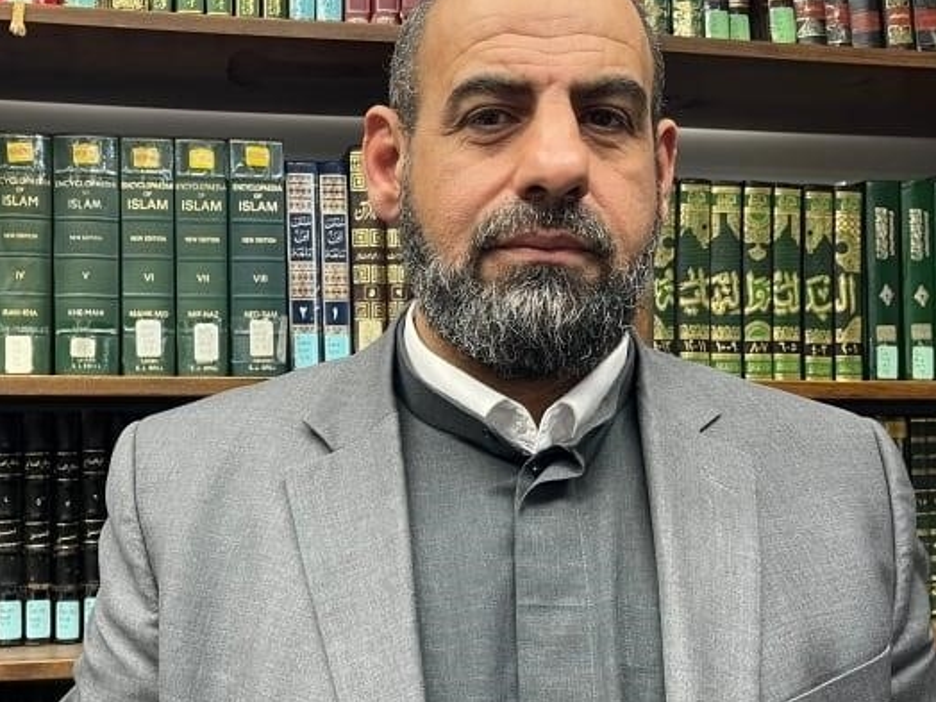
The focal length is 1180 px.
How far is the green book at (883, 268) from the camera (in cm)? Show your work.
Endpoints: (883, 181), (883, 380)
True size ≈ 27.5 cm
Size in the image = 380 - 181 = 199 px
Distance = focal length × true size / size in the image = 1180 × 27.5 / 199 = 163.1 cm
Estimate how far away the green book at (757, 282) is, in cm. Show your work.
Endpoints: (757, 185), (757, 380)
True size ≈ 26.5 cm
Size in the image = 380 - 185 = 195 px
Distance = focal length × true size / size in the image = 1180 × 26.5 / 195 = 160.4 cm
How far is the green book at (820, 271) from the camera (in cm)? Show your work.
Endpoints: (818, 186), (816, 379)
True size ≈ 26.4 cm
Size in the image = √((818 - 816)² + (379 - 186)²) = 193 px
Distance = focal length × true size / size in the image = 1180 × 26.4 / 193 = 161.4 cm
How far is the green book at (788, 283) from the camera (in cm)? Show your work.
Endpoints: (787, 186), (787, 380)
True size ≈ 26.5 cm
Size in the image = 380 - 186 = 194 px
Distance = focal length × true size / size in the image = 1180 × 26.5 / 194 = 161.2 cm
